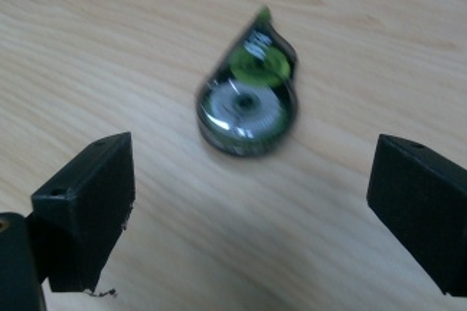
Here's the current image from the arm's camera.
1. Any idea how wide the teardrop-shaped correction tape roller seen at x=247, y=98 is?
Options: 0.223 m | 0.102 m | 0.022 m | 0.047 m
0.047 m
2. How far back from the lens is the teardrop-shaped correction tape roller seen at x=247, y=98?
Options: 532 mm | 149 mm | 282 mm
149 mm
